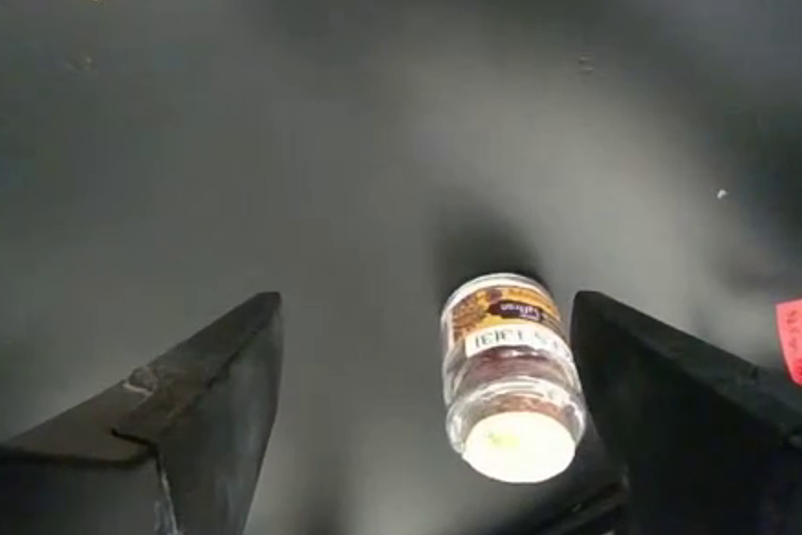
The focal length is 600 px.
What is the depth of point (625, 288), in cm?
20.0
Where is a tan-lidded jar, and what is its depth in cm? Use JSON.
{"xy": [508, 376], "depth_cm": 16.3}
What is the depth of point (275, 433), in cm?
24.9
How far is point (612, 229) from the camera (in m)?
0.19
